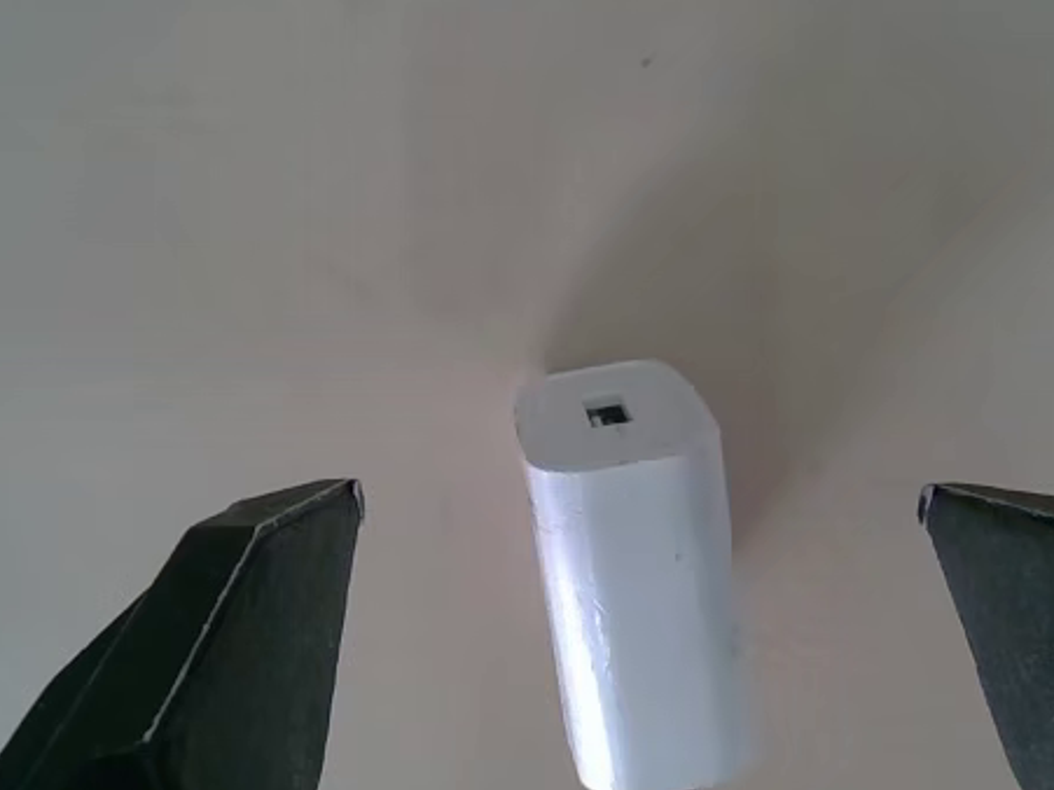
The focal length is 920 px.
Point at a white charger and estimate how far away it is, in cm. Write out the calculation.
Position in the image: (634, 576)
Opposite edges: (546, 599), (730, 568)
Span in pixels = sqrt((730 - 546)^2 + (599 - 568)^2) = 187 px
True span ≈ 2.2 cm
Distance from the camera = focal length * true span / span in pixels = 920 * 2.2 / 187 = 10.8 cm
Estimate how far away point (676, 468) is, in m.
0.104
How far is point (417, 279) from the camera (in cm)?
12.5
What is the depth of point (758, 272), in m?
0.127
